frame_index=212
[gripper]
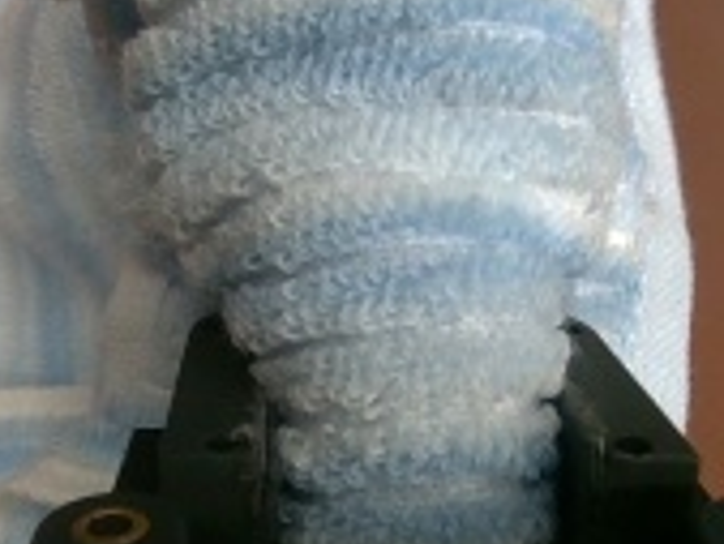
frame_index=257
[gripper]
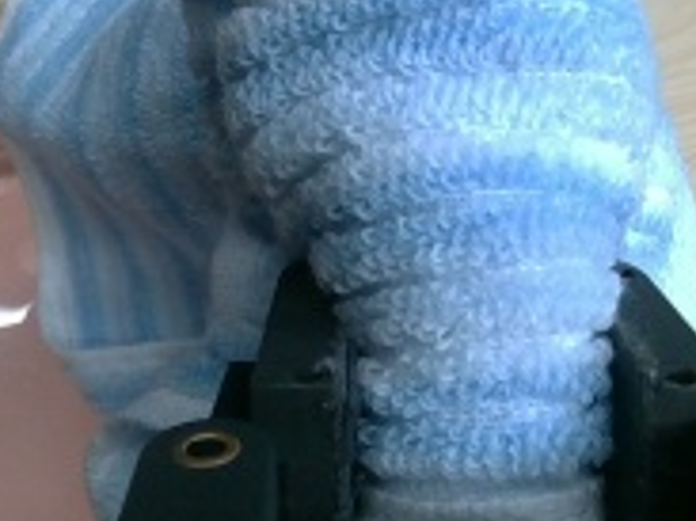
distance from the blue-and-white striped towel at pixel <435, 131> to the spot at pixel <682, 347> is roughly 3.3 cm
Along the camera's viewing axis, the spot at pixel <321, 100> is 8.4 cm out.
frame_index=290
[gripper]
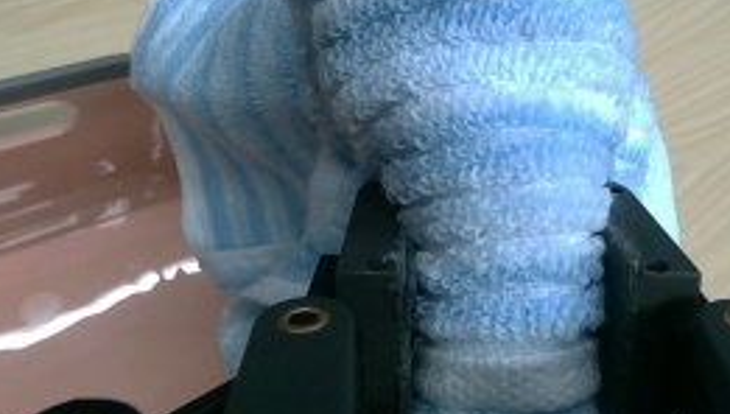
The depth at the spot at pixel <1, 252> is 31.2 cm.
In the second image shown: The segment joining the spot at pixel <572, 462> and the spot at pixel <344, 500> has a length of 2.3 cm.
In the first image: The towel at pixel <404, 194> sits 8.1 cm from the camera.
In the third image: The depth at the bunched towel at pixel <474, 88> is 8.1 cm.
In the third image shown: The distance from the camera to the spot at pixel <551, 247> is 8.1 cm.
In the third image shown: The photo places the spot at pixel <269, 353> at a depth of 6.9 cm.
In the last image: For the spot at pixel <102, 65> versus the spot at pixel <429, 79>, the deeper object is the spot at pixel <102, 65>.
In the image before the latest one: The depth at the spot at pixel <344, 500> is 8.2 cm.
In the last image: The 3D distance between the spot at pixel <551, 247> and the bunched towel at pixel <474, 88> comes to 2.4 cm.
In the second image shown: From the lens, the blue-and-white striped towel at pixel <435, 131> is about 8.2 cm away.
